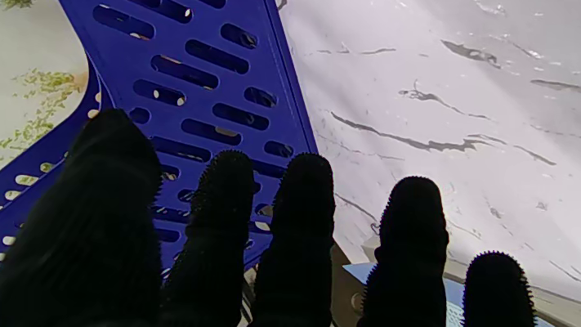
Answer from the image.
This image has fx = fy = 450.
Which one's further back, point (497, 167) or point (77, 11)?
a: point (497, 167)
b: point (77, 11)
b
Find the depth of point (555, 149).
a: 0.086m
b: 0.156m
b
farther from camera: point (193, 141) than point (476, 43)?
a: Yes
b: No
a
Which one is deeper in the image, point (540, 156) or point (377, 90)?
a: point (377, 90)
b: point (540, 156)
a
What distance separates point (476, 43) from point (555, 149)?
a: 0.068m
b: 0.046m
b
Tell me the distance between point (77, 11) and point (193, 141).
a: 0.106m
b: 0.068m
a
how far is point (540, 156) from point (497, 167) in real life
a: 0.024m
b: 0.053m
a
